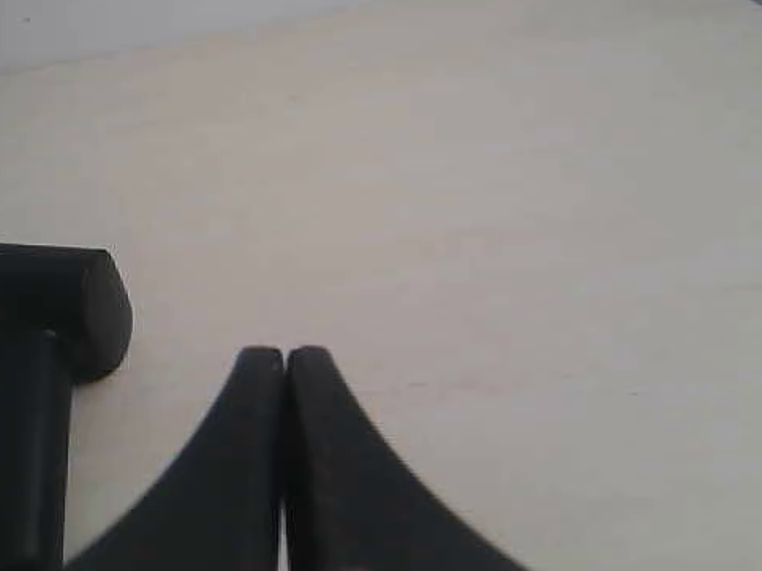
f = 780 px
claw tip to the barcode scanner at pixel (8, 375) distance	24 cm.
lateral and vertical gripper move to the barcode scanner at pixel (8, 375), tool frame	11 cm left and 11 cm down.
